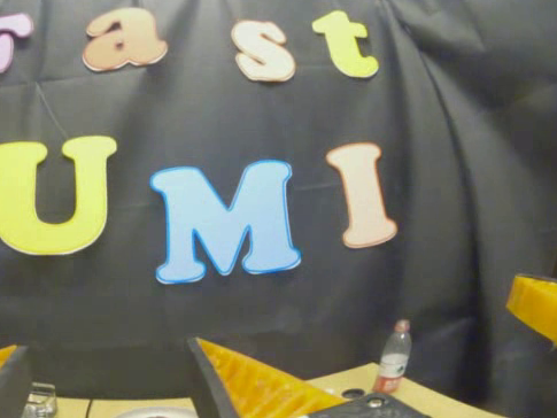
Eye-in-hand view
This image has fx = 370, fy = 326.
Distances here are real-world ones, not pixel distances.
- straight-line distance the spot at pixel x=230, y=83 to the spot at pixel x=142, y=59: 27.9 cm
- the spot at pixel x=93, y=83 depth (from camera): 88.7 cm
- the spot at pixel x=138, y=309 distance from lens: 82.7 cm
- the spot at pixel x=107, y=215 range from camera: 83.4 cm
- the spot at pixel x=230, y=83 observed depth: 103.7 cm
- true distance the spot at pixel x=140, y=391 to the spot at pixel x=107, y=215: 53.5 cm
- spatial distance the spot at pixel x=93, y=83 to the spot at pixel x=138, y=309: 72.5 cm
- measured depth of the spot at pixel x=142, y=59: 95.9 cm
